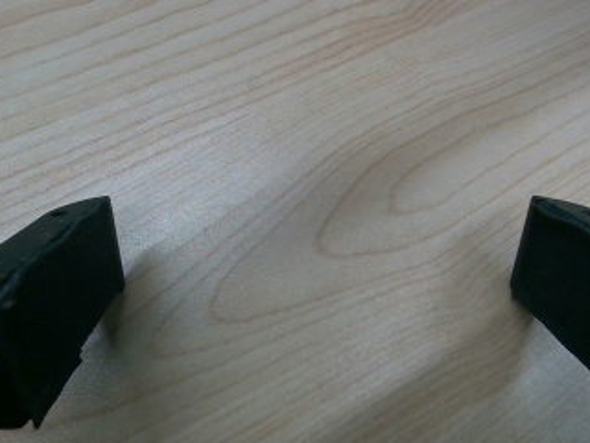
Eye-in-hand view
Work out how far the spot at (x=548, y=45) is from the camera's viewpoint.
Around 5.0 inches.
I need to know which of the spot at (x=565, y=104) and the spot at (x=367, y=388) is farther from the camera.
It's the spot at (x=565, y=104).
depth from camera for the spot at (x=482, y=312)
3.7 inches, roughly.
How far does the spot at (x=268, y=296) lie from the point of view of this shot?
About 3.7 inches from the camera.
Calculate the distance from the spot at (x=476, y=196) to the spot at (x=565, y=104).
Straight line: 1.7 inches.
